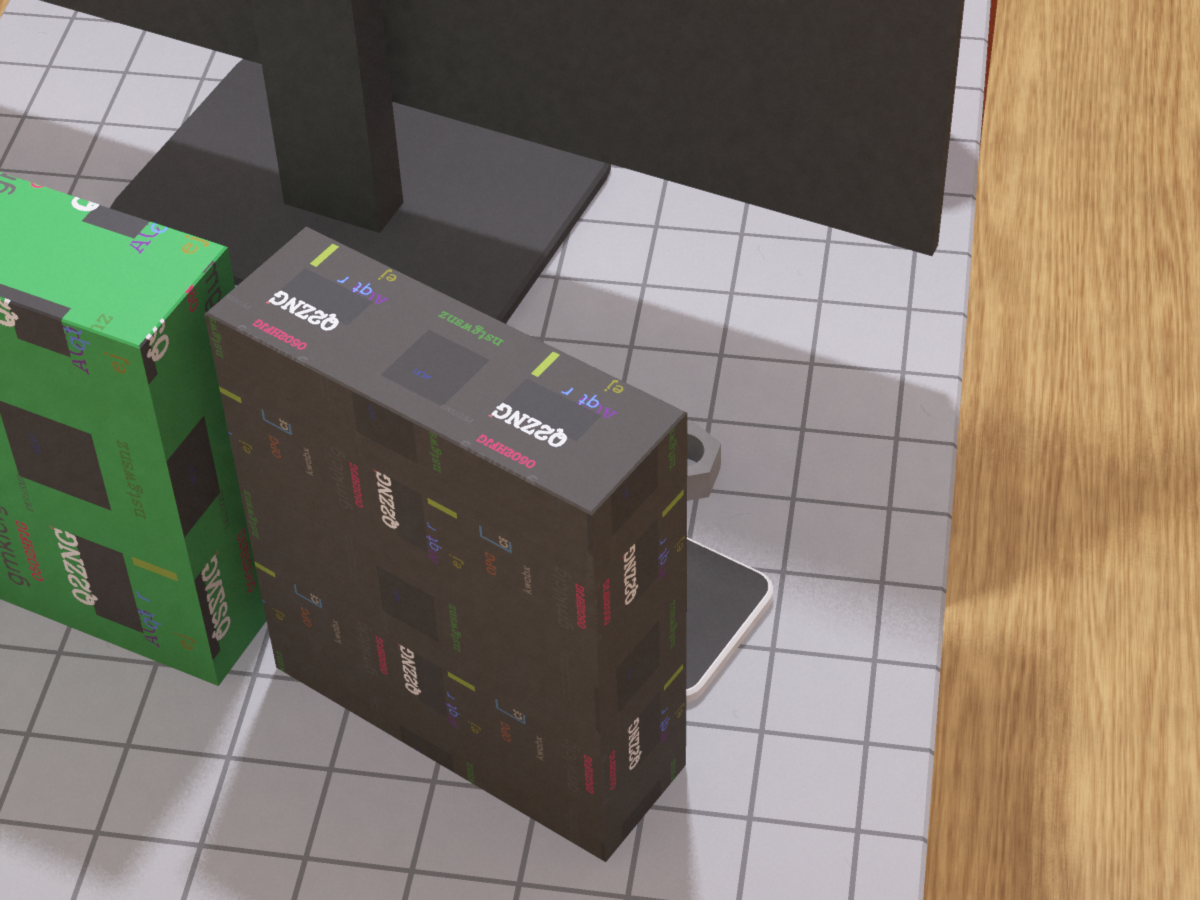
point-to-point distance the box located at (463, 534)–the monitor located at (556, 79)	32.1 cm
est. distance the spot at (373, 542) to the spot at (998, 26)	187.1 cm
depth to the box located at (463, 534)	85.3 cm
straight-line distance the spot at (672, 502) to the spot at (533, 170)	40.9 cm
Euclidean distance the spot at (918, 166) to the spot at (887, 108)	3.2 cm
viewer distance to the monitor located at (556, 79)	110.2 cm
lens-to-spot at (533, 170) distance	122.0 cm
